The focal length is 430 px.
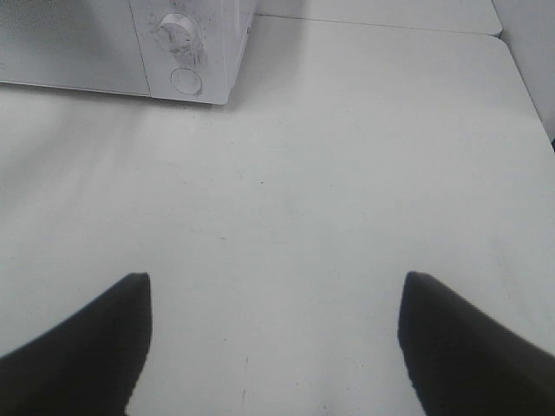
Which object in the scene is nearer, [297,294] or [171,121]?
[297,294]

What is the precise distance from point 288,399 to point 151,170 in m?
0.272

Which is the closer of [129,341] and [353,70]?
[129,341]

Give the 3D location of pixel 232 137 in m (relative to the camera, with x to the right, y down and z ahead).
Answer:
(-0.053, -0.064, 0.511)

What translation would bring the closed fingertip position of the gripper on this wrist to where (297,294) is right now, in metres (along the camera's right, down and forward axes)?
(0.018, 0.061, 0.267)

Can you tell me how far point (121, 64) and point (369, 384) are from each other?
0.412m

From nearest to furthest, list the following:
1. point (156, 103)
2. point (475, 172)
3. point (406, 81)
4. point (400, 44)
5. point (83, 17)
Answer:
point (83, 17)
point (475, 172)
point (156, 103)
point (406, 81)
point (400, 44)

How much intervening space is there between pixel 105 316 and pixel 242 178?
38.3cm

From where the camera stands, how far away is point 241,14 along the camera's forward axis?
538 mm

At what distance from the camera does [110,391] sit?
0.304 feet

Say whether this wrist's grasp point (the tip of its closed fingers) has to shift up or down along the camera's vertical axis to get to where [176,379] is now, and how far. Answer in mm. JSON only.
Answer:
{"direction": "down", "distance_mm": 115}

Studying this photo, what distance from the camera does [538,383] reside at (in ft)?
0.224

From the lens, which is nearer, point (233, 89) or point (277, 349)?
point (277, 349)

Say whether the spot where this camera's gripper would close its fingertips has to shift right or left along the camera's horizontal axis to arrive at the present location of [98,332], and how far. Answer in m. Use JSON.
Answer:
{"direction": "left", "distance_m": 0.035}

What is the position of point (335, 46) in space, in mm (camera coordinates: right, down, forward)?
(85, -214, 642)

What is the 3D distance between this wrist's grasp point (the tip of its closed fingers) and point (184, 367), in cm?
26.0

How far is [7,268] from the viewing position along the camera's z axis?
0.393 m

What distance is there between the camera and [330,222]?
17.31 inches

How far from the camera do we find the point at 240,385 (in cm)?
33.9

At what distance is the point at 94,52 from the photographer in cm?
48.3

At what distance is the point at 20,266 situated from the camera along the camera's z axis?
0.394 m

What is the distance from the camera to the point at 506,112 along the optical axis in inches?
22.36

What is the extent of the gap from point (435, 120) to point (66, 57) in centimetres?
44.5

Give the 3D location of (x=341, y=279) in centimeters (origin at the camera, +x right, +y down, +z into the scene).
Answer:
(5.9, 8.1, 39.9)

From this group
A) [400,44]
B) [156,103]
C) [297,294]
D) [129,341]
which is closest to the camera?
[129,341]

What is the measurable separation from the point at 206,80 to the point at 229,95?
36 mm
